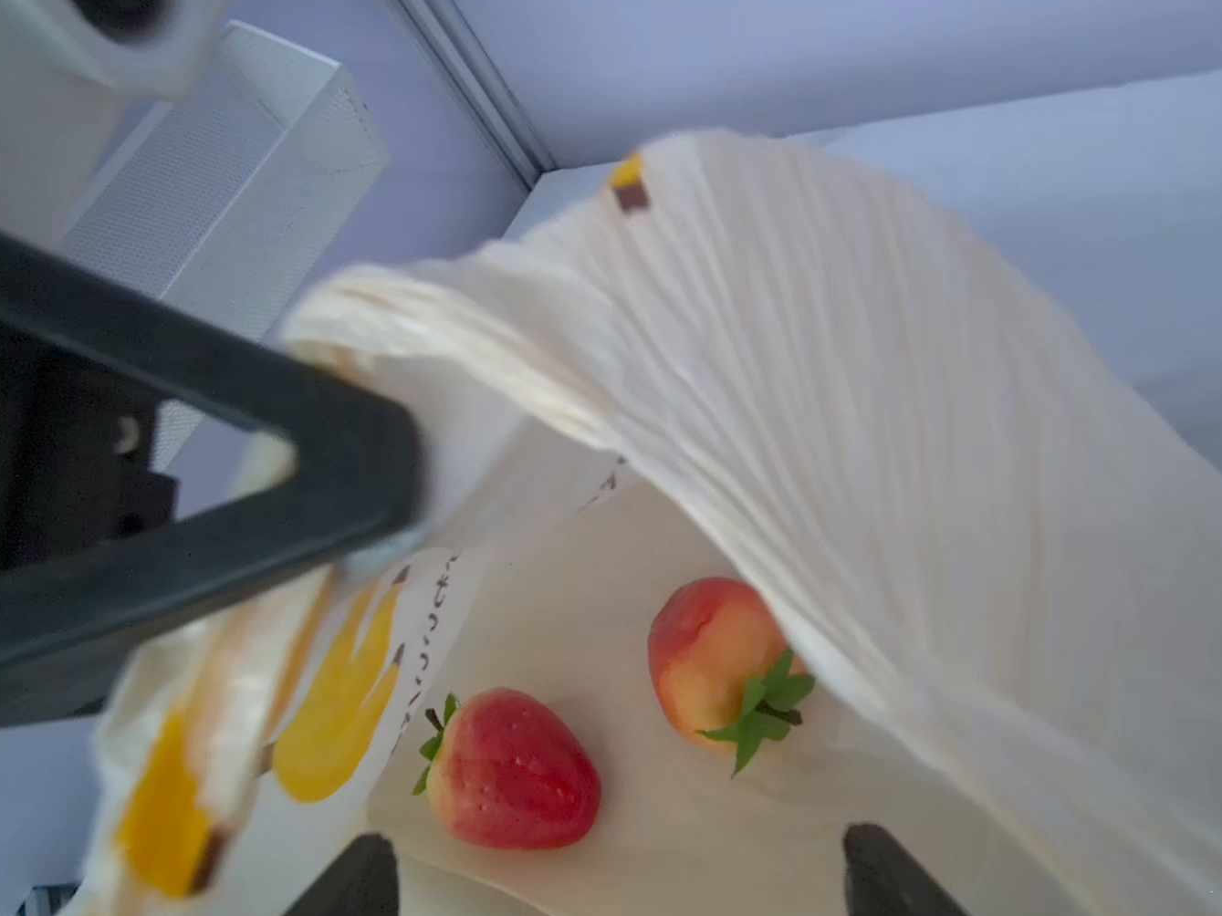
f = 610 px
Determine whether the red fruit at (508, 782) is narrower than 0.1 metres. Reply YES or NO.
YES.
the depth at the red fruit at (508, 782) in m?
0.240 metres.
